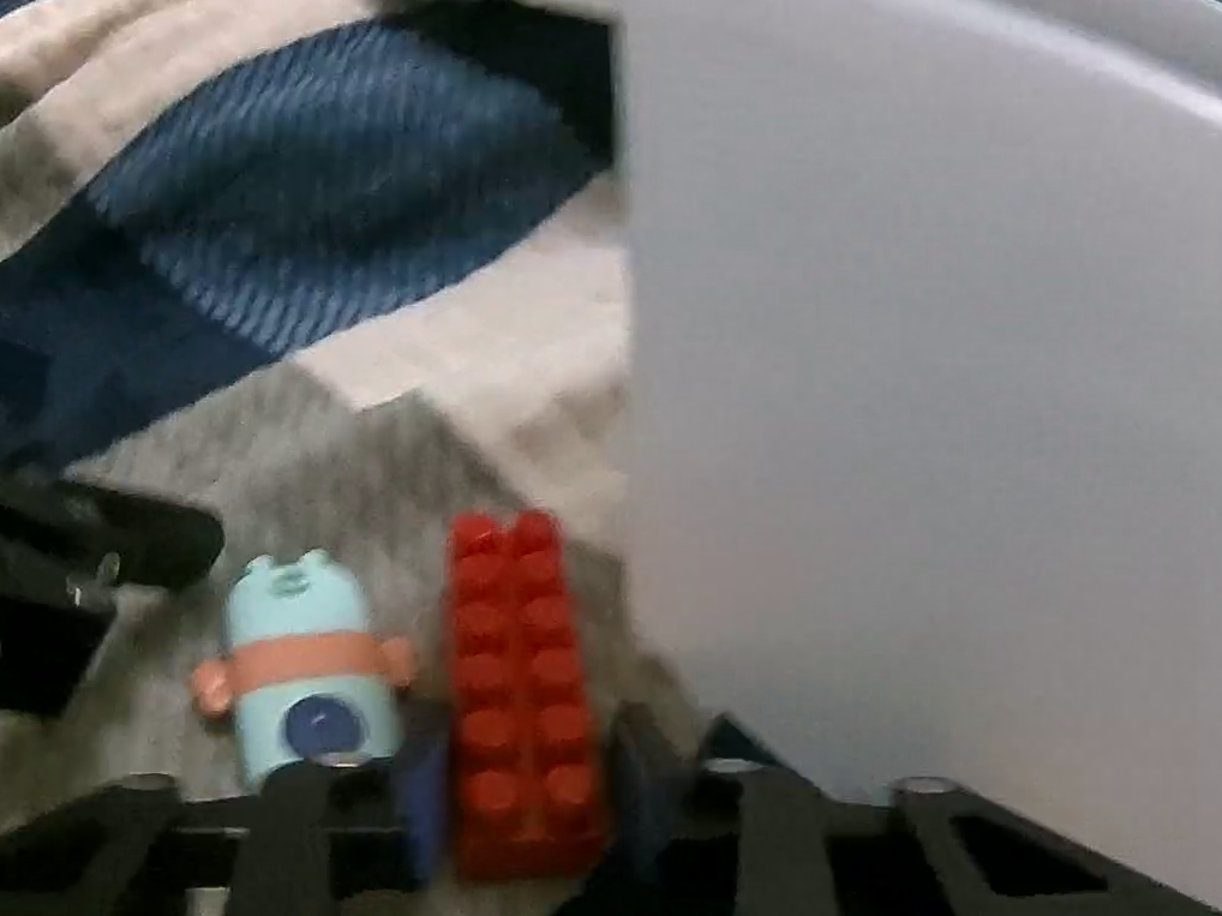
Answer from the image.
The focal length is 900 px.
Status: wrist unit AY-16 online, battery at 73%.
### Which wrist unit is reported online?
AY-16

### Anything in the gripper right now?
The jaws are around the near end of the red block, but I can't tell if they're gripping it.

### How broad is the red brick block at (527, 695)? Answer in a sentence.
The width of the red brick block at (527, 695) is 2.1 cm.

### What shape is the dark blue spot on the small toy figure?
The dark blue spot is round.

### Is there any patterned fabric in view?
Yes, there's fabric with blue, grey and cream patches.

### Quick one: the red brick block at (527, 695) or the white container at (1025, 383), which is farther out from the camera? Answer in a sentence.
When the white container at (1025, 383) and the red brick block at (527, 695) are compared by camera distance, the farther is the red brick block.

